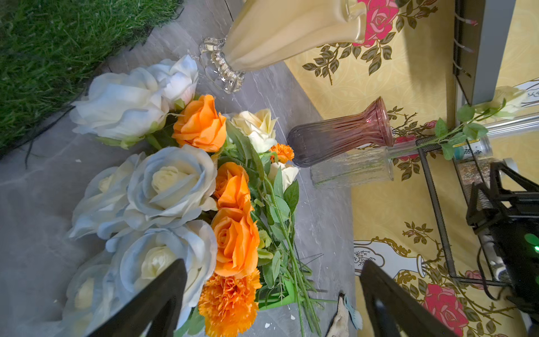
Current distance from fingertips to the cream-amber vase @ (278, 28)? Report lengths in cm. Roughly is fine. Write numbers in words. Twenty-five centimetres
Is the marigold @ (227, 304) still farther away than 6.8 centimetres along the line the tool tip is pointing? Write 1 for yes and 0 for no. 0
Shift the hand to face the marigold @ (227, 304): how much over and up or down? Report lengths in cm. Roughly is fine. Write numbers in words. Left five centimetres, down thirteen centimetres
